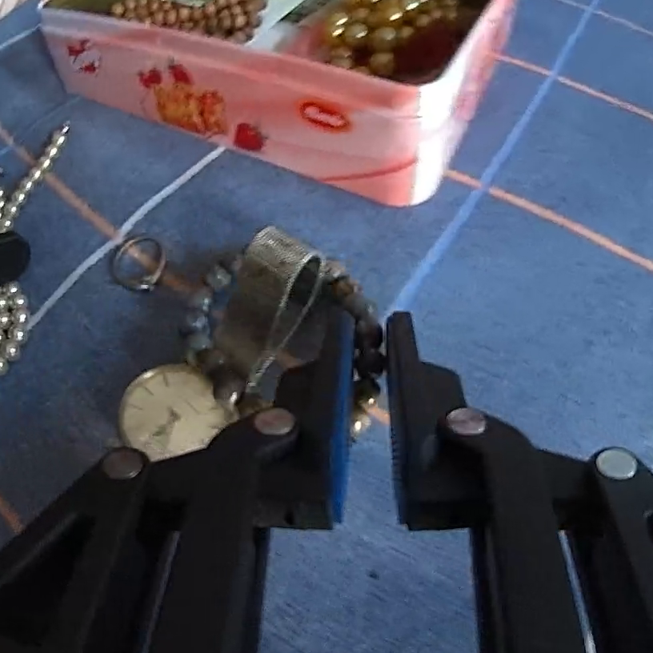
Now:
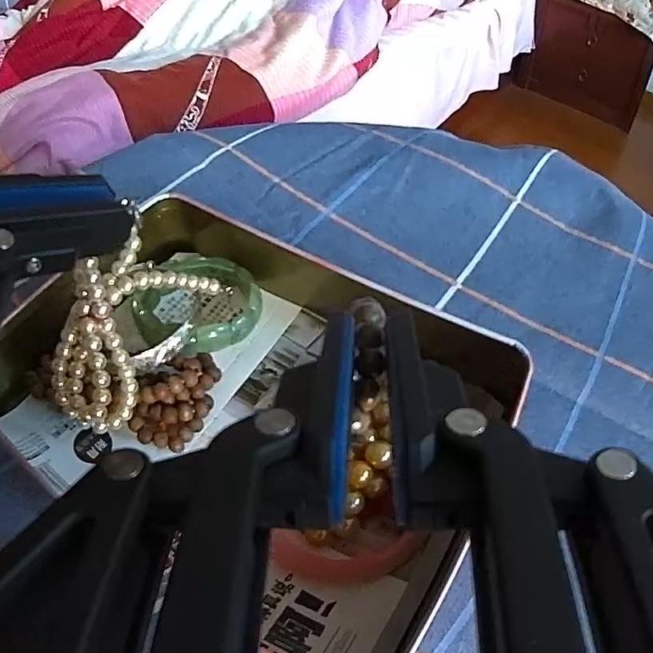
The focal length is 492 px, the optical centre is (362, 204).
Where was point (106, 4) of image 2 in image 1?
out of view
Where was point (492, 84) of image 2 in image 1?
out of view
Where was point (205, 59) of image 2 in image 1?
out of view
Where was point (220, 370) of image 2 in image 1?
[268, 8]
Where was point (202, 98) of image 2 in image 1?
out of view
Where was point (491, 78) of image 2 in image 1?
out of view
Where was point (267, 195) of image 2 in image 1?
out of view
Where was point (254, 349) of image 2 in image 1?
out of view
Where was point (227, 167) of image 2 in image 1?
out of view
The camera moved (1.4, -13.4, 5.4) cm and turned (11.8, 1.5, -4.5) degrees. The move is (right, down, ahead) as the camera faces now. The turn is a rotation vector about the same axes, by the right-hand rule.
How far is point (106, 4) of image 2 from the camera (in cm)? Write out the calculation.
Same point in image 1: out of view, so can't triangulate
Estimated depth: about 71.0 cm
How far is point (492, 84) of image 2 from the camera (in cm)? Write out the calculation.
Same point in image 1: out of view, so can't triangulate
Estimated depth: about 155.9 cm
